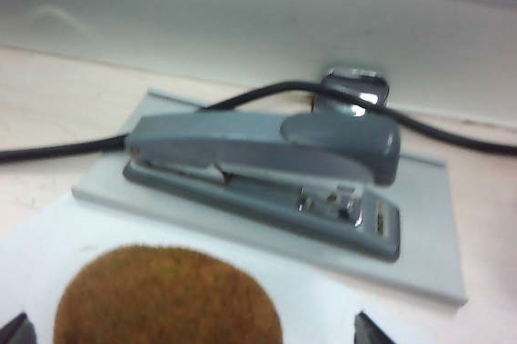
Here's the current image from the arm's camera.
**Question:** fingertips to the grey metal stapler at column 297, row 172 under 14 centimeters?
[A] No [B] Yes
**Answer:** [B] Yes

